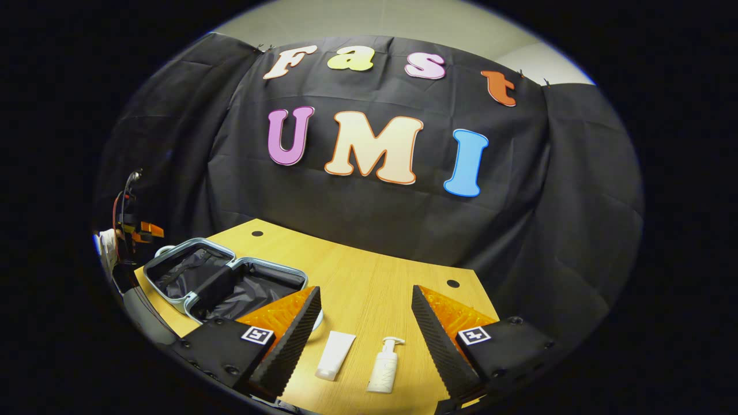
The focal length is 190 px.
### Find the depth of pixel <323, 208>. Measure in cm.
Around 84.4 centimeters

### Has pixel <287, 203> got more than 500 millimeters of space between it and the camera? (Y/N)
Y

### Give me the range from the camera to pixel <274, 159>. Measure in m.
Around 0.805 meters

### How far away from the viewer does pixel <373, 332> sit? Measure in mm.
Around 387 millimeters

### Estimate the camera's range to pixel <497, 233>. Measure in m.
Around 0.742 meters

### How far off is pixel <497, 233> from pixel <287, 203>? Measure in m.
Around 1.056 meters

